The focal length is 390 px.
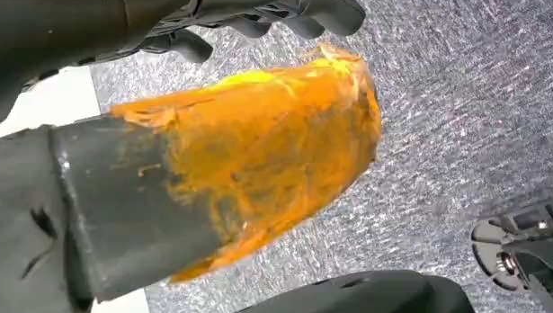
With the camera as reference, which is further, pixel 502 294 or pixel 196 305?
pixel 196 305

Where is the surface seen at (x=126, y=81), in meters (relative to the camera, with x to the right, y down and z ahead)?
(-0.361, -0.180, 0.899)

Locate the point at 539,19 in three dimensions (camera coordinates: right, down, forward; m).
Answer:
(0.263, -0.138, 0.387)

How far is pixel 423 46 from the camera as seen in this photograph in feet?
1.526

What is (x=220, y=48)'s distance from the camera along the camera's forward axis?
2.265 feet

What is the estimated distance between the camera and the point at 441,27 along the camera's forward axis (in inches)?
17.67

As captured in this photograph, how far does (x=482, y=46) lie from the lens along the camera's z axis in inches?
16.68

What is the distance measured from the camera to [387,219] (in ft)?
1.719

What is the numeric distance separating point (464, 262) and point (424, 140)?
0.149 m

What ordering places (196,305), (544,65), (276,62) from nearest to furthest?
1. (544,65)
2. (276,62)
3. (196,305)

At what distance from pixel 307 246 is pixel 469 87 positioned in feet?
1.083

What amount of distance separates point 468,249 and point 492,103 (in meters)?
0.170

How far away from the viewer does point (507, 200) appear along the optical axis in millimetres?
429

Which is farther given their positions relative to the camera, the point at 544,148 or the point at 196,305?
the point at 196,305

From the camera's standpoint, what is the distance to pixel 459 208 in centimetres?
46.3

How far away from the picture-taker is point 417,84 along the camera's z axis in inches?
18.73

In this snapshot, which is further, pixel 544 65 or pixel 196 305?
pixel 196 305

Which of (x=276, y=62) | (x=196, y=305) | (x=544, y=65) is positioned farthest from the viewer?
(x=196, y=305)

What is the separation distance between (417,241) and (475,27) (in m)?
0.264

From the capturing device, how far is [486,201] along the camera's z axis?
1.452ft

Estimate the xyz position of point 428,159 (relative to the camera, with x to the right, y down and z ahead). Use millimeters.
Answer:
(185, 3, 479)

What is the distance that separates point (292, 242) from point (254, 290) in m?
0.147

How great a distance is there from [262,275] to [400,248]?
0.274m
